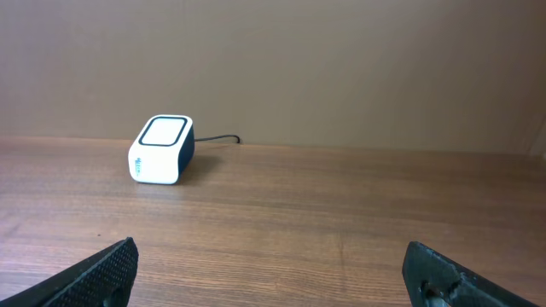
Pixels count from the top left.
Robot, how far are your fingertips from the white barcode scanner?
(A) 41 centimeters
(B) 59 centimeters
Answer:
(A)
